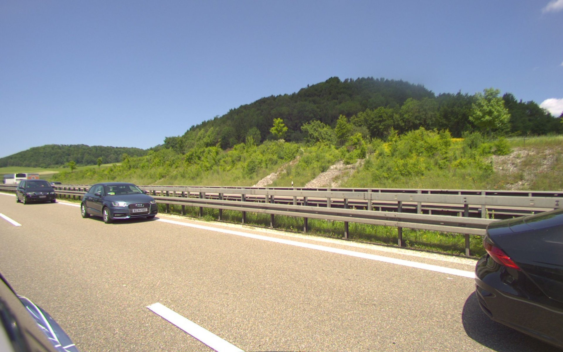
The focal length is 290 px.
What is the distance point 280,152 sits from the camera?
48866 millimetres

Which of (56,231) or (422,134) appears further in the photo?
(422,134)

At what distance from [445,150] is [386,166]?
24.0 feet

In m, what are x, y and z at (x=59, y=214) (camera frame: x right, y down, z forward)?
(-9.81, 1.75, 13.20)

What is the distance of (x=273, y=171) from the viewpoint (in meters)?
44.9

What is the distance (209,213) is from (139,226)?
246 centimetres

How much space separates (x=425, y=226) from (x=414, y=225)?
0.67 feet

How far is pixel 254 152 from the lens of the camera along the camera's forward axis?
181 ft

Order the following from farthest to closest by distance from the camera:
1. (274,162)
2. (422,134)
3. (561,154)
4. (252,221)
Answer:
(274,162), (422,134), (561,154), (252,221)

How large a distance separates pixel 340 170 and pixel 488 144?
51.1 feet

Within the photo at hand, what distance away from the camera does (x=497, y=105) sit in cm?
3146

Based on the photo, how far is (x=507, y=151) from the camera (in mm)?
28119

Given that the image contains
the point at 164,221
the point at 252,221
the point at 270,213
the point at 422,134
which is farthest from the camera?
the point at 422,134

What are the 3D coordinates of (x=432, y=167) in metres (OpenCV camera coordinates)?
(15.59, -0.69, 29.39)

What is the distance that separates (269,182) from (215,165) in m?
20.0

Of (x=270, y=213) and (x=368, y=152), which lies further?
(x=368, y=152)

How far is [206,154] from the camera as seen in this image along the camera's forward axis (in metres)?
62.1

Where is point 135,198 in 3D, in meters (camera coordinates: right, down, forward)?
(-5.16, 0.83, 10.68)

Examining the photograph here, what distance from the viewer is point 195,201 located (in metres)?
11.3

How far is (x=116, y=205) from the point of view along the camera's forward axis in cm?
1027

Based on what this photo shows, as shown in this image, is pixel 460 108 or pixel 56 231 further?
pixel 460 108

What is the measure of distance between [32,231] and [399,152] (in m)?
32.7

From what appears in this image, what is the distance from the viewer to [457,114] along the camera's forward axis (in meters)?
70.4
